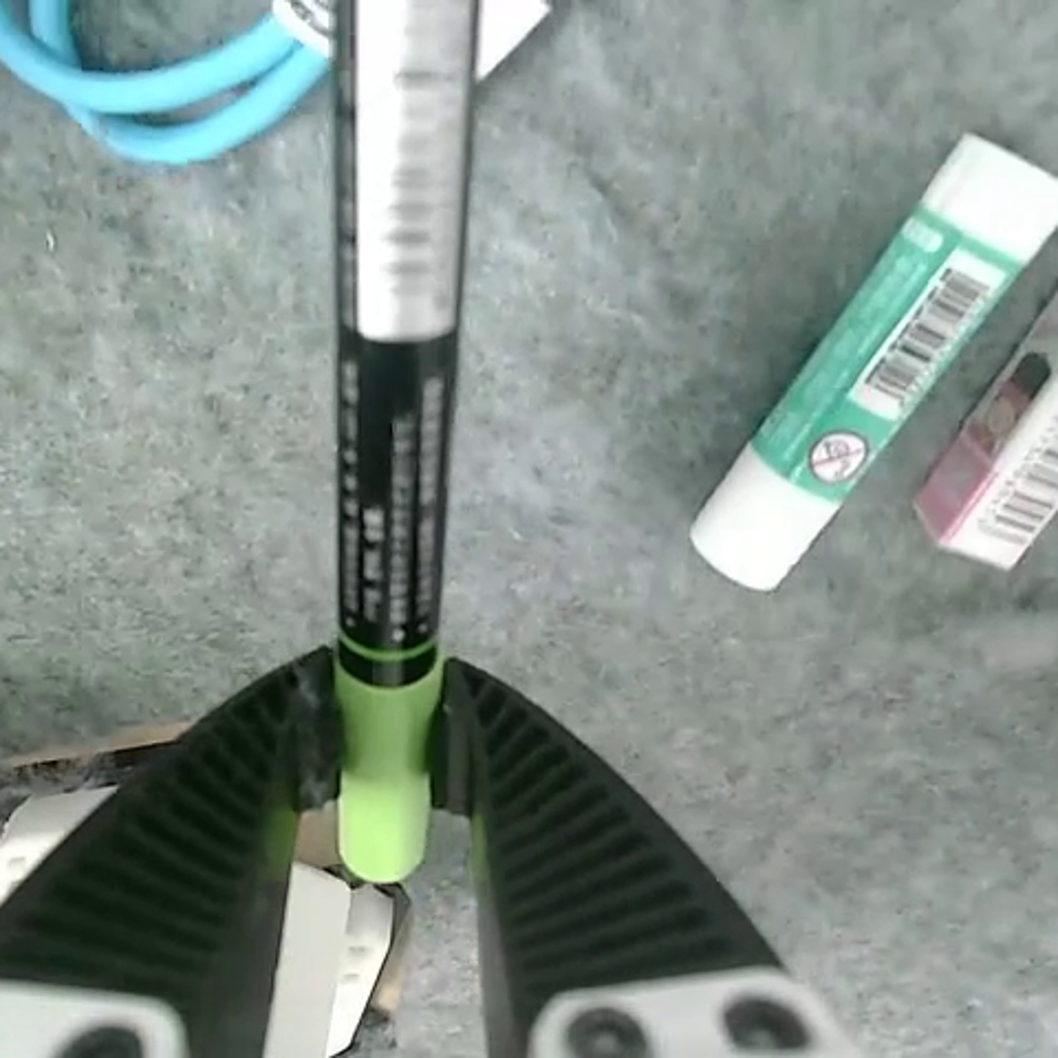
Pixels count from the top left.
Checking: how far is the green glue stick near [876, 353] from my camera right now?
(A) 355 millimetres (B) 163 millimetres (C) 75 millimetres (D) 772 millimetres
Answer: B
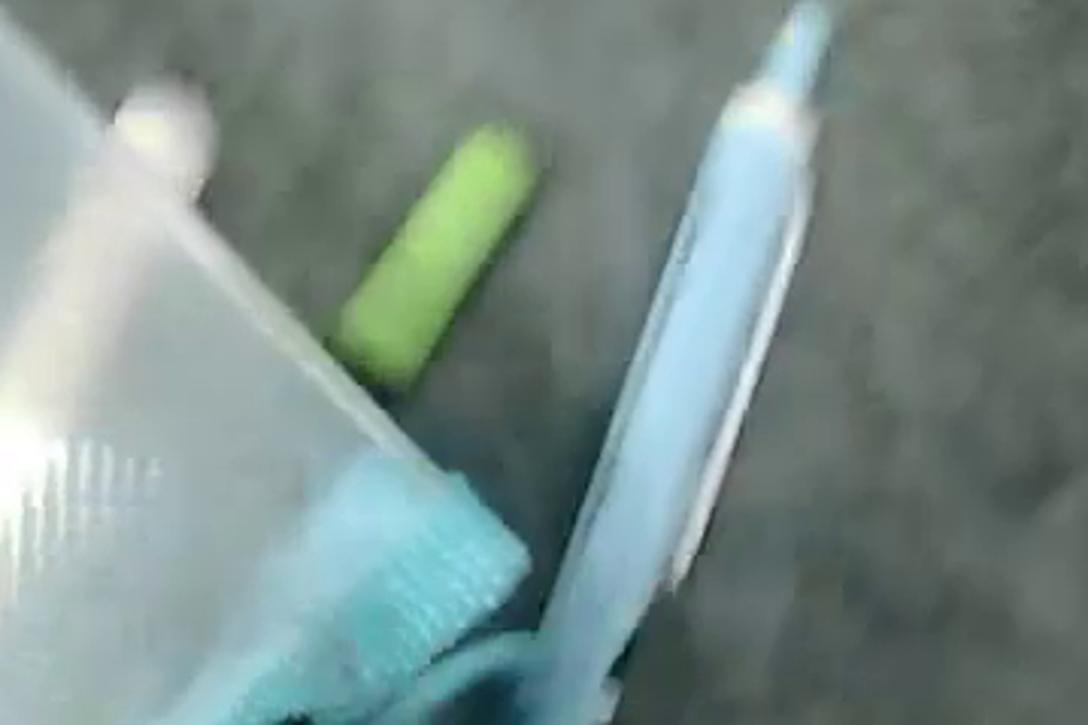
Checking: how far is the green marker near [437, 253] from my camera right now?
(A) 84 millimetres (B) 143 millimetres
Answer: B
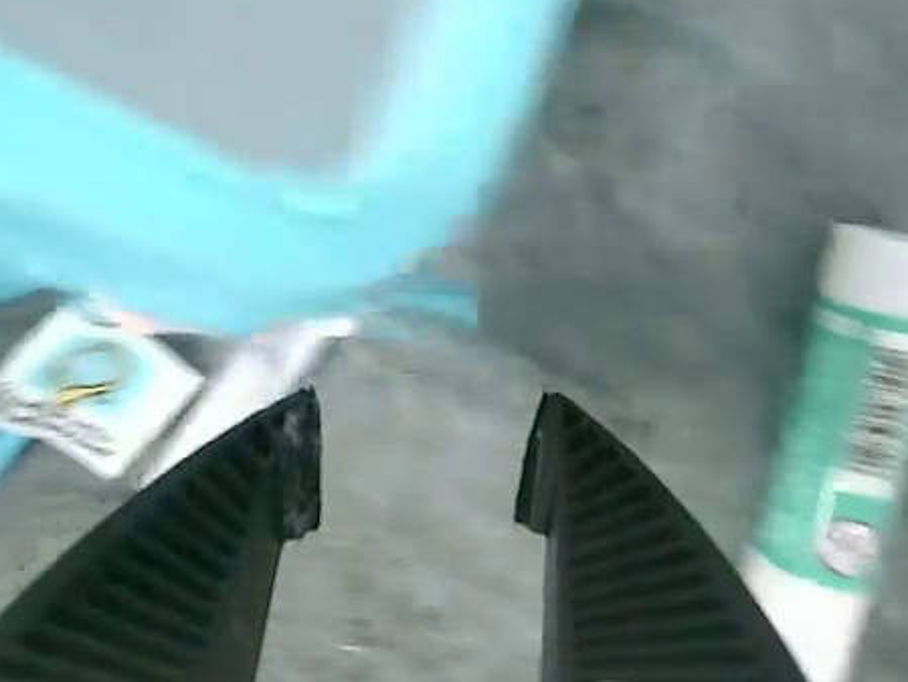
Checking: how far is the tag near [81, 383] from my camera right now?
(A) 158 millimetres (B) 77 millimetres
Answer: A
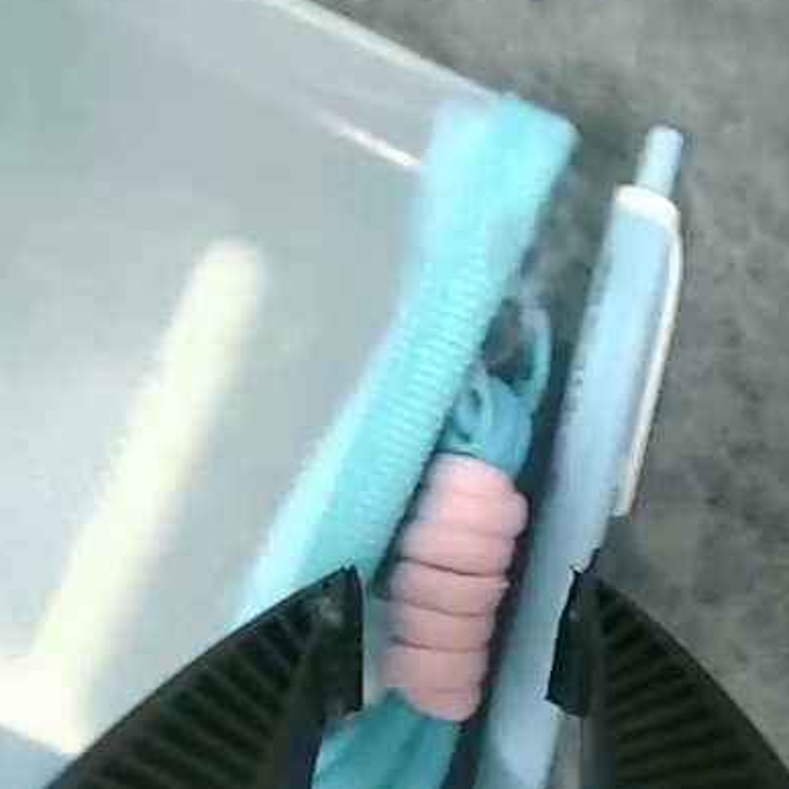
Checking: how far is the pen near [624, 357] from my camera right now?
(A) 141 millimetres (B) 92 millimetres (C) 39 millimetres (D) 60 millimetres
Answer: A
